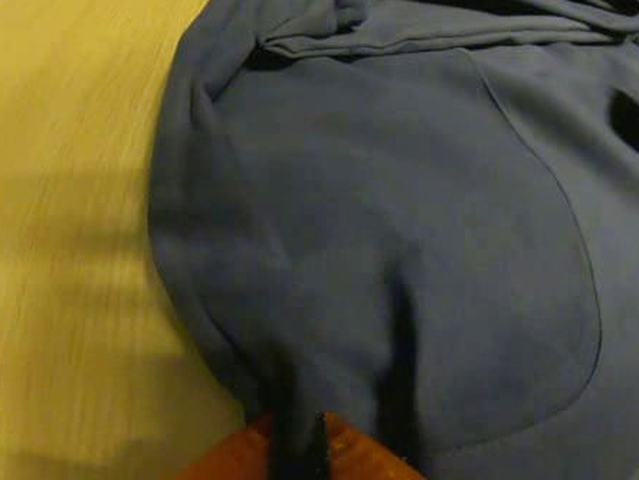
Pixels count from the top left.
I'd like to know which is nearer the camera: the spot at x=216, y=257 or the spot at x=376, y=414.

the spot at x=376, y=414

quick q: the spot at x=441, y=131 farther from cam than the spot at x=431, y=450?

yes

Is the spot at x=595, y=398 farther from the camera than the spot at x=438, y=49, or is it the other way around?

the spot at x=438, y=49

